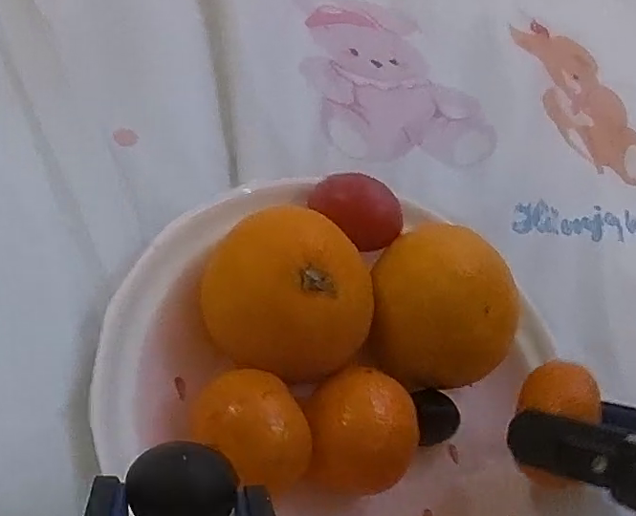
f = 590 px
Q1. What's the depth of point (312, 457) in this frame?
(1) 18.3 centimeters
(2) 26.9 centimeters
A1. (1) 18.3 centimeters

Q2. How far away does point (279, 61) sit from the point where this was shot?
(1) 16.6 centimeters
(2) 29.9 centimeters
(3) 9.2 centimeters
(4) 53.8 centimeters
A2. (2) 29.9 centimeters

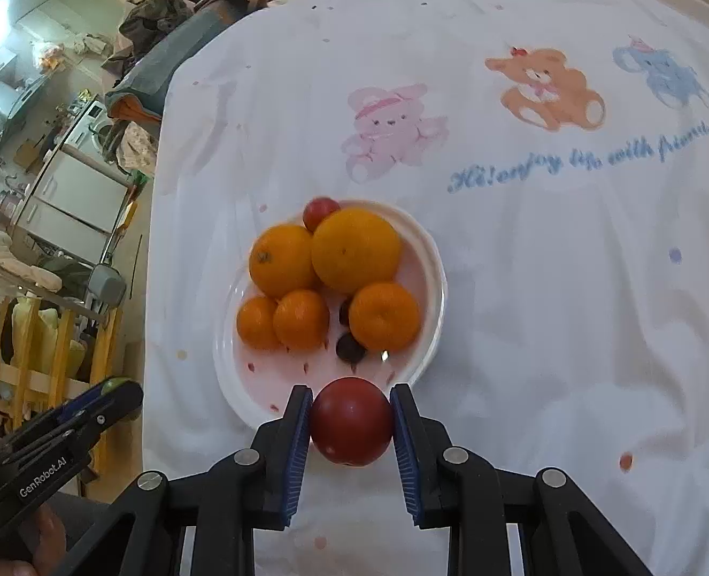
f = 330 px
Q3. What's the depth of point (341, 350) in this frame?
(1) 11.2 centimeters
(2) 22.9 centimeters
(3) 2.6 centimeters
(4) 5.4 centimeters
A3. (2) 22.9 centimeters

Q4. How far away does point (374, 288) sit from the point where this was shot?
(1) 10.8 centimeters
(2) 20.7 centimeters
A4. (2) 20.7 centimeters

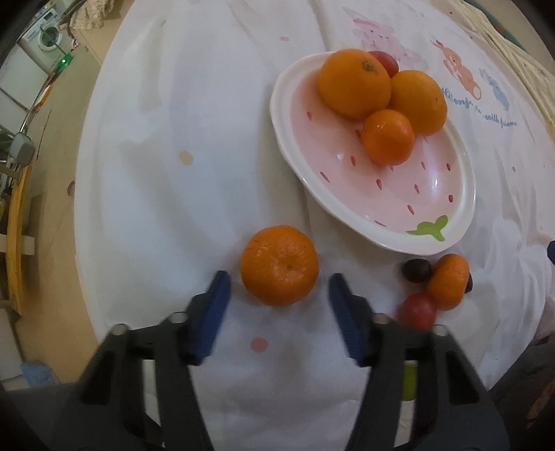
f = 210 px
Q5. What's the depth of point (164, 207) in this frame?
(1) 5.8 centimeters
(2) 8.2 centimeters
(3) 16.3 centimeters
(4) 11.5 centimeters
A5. (4) 11.5 centimeters

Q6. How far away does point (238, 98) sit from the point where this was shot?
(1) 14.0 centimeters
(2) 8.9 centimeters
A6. (1) 14.0 centimeters

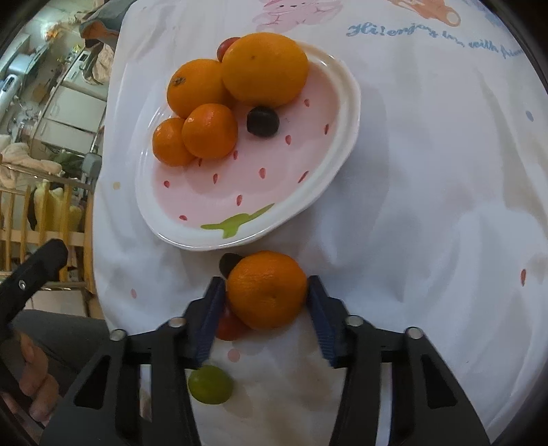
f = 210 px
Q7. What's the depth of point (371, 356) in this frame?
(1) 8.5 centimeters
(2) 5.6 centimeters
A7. (2) 5.6 centimeters

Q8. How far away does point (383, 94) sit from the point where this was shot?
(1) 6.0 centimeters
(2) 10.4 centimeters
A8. (2) 10.4 centimeters

